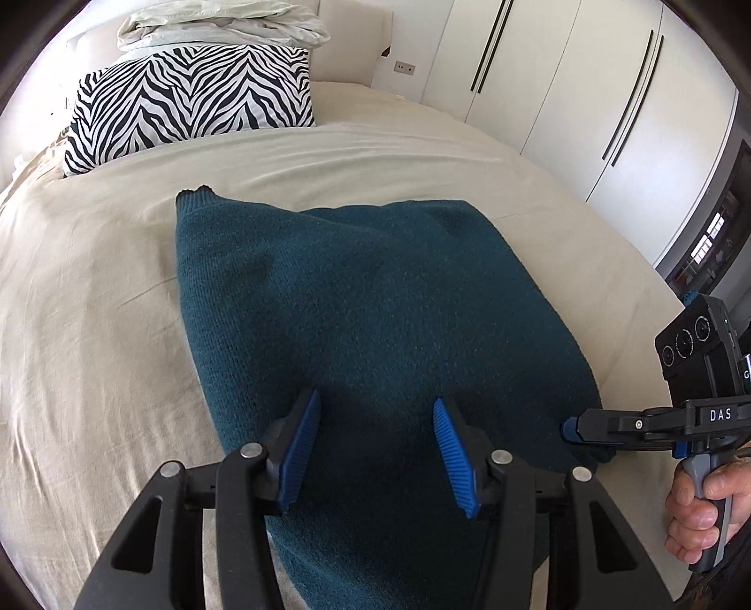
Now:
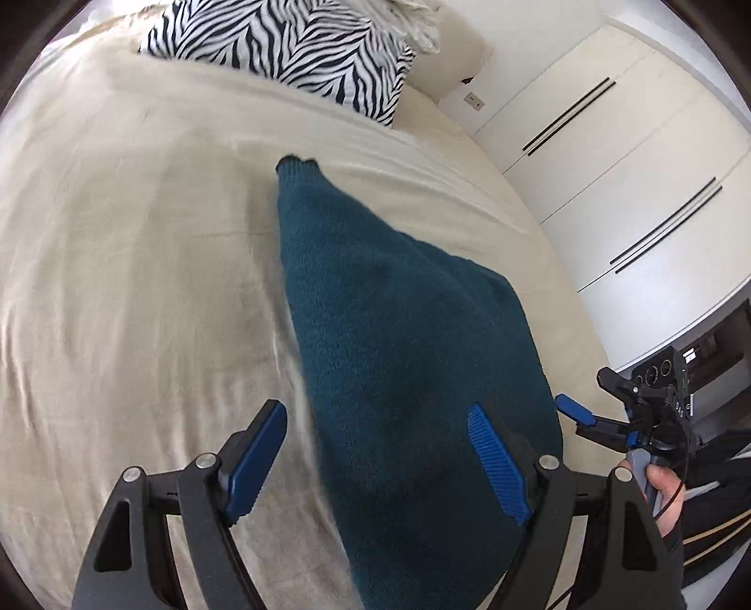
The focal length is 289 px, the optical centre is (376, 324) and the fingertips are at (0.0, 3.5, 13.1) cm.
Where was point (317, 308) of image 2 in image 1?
[193, 329]
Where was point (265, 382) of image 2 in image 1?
[193, 408]
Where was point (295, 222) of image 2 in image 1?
[182, 252]
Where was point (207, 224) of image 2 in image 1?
[129, 292]
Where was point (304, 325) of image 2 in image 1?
[192, 348]
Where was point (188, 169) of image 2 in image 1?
[109, 255]
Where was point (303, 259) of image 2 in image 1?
[183, 285]
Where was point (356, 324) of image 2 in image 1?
[225, 334]
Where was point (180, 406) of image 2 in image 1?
[128, 448]
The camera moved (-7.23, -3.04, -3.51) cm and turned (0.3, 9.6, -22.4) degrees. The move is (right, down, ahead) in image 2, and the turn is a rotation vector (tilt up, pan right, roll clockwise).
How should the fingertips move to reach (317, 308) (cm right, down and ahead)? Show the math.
Match in image 1: (193, 329)
Lens distortion: too large to triangulate
Depth: about 15.1 cm
Right of the camera = (x - centre x) * depth / focal length = (317 - 376) * 15.1 / 289 = -3.1 cm
Down from the camera = (y - centre y) * depth / focal length = (308 - 324) * 15.1 / 289 = -0.8 cm
Offset = (right, down, depth) - fingertips = (-3.1, -0.8, 15.1) - (0.0, 3.5, 13.1) = (-3.1, -4.3, 2.0) cm
Between the fingers? no
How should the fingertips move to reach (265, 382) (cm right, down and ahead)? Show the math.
Match in image 1: (193, 408)
Lens distortion: too large to triangulate
Depth: about 14.4 cm
Right of the camera: about -5.9 cm
Down from the camera: about 3.1 cm
Offset = (right, down, depth) - fingertips = (-5.9, 3.1, 14.4) - (0.0, 3.5, 13.1) = (-5.9, -0.4, 1.3) cm
Between the fingers? no
